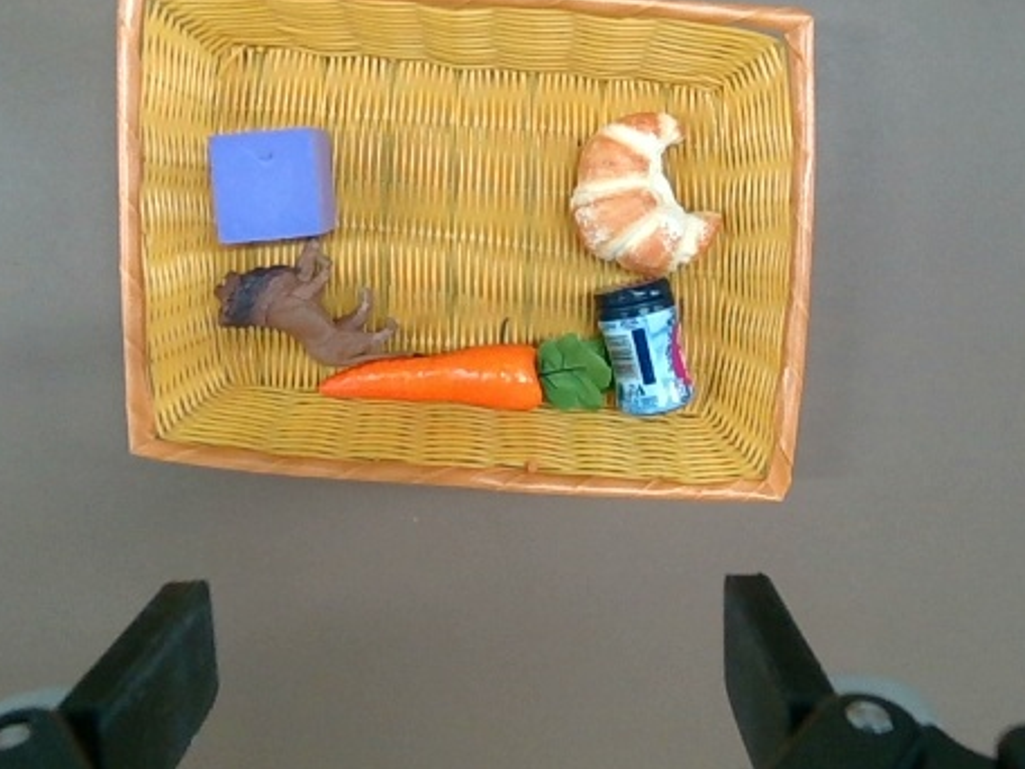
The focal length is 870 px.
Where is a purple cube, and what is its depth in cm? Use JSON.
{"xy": [270, 178], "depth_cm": 49.3}
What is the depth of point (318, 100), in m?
0.546
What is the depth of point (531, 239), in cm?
55.6
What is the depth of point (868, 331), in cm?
56.3
